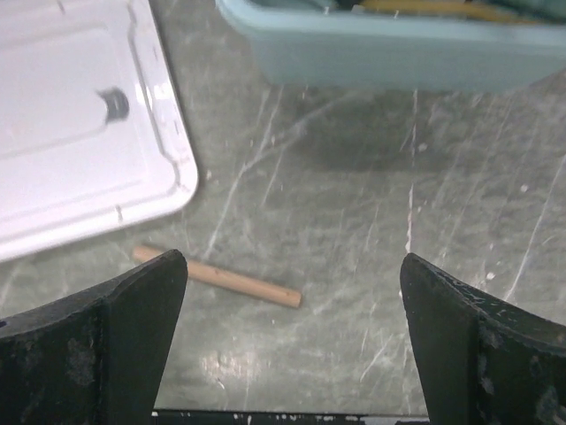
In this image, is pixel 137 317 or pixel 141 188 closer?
pixel 137 317

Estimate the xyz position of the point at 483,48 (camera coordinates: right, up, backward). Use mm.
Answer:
(122, 100, -224)

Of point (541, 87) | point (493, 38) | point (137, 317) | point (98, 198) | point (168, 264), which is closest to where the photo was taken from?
point (137, 317)

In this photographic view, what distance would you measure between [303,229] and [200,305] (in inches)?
4.55

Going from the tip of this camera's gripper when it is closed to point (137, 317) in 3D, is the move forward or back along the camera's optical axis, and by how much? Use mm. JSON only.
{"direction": "back", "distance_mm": 40}

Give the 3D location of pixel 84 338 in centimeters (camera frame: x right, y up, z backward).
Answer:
(-4.3, -2.7, -8.5)

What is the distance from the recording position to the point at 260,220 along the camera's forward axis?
1.161 feet

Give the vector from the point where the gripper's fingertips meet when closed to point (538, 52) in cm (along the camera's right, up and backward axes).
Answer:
(15.6, 11.8, -7.7)

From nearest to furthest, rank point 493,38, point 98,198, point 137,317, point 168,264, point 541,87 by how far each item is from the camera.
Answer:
point 137,317 → point 168,264 → point 493,38 → point 98,198 → point 541,87

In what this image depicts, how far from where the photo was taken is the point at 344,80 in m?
0.343

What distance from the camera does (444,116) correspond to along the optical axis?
1.202ft

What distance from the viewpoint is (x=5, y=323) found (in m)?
0.085

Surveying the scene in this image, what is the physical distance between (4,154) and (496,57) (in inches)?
16.27

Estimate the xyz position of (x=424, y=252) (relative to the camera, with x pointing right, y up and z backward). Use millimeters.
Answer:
(135, -38, -357)

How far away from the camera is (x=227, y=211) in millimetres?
353

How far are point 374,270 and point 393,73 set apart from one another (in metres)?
0.177

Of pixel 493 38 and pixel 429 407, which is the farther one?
pixel 493 38

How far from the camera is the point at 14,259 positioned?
345 mm

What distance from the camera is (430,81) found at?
13.20 inches

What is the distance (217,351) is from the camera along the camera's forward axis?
345 mm

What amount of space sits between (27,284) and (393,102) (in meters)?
0.372

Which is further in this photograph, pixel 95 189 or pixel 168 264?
pixel 95 189

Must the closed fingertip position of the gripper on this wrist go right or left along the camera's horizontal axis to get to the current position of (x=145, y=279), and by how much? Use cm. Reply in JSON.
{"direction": "left", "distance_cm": 4.4}

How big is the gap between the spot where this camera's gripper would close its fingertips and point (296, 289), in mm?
209

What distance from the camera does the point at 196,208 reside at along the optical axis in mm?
353

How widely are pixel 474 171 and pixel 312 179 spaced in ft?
0.528

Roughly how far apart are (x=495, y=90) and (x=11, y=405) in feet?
1.360
